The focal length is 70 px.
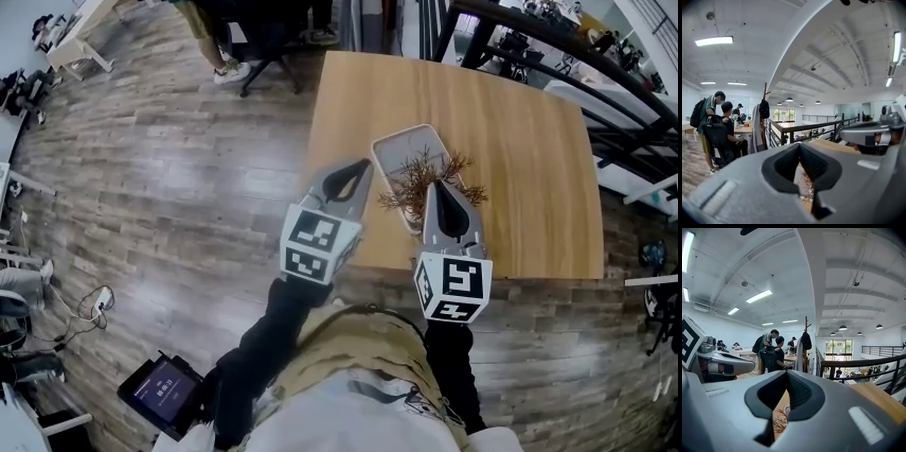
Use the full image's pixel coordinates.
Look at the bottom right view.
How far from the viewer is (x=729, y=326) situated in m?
3.651

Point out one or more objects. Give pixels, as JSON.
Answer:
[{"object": "twigs", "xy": [780, 420]}]

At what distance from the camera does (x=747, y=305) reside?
11.350 feet

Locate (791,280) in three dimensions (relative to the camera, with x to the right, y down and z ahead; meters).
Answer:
(-0.048, -2.319, 2.056)

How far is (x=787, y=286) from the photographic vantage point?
2355 millimetres

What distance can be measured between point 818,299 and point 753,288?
2923 millimetres

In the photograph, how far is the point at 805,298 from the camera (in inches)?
126.29

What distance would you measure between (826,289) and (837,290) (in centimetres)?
53.3

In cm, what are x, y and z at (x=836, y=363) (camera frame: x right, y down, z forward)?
(55.5, 30.8, 76.5)

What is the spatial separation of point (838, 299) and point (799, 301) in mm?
2216

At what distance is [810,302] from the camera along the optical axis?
351.1 centimetres

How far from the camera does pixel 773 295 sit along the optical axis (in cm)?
286.9

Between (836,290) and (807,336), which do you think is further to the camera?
(836,290)

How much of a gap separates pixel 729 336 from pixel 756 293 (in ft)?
12.578

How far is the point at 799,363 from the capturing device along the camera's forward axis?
3.528ft

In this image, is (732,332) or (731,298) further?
(732,332)

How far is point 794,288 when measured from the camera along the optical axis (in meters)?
2.473

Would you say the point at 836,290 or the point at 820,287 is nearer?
the point at 820,287
